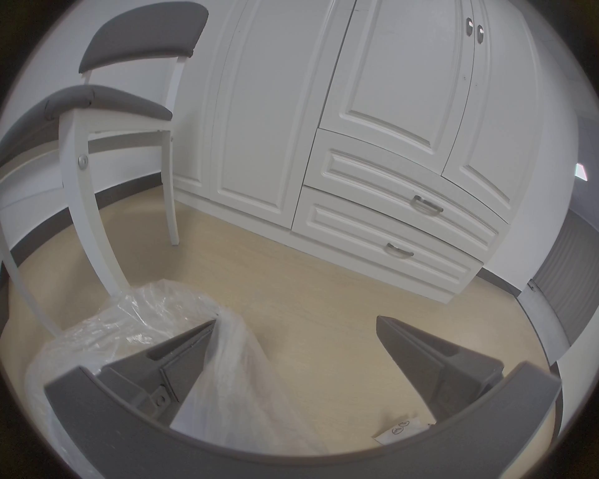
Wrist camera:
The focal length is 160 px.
### How far does the camera sit from the point at 304,171?
A) 1078 millimetres B) 492 millimetres
B) 492 millimetres

### What's the z-distance of the point at 165,181 from the camera?
A) 181 millimetres B) 368 millimetres
B) 368 millimetres

### Estimate how far from the lens the point at 328,243 is.
A) 594 millimetres B) 854 millimetres
A) 594 millimetres

### Say the depth of the point at 301,120.
A) 1789 millimetres B) 417 millimetres C) 678 millimetres D) 1101 millimetres
B) 417 millimetres

### Roughly how far is the point at 301,120 from the point at 165,181 in the actual scene?
A) 666 millimetres B) 1527 millimetres C) 1008 millimetres D) 440 millimetres
D) 440 millimetres

